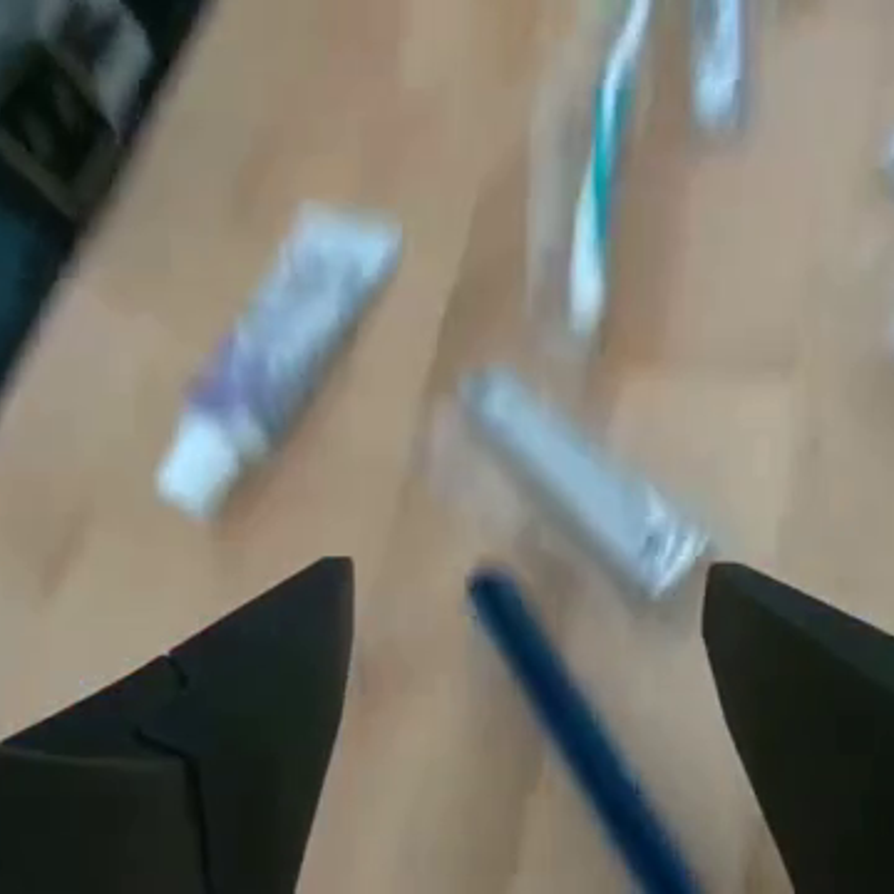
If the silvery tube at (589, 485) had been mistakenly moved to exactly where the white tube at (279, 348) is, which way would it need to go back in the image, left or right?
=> Right.
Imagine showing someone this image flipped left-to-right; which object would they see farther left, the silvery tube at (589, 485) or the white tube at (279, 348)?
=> The silvery tube.
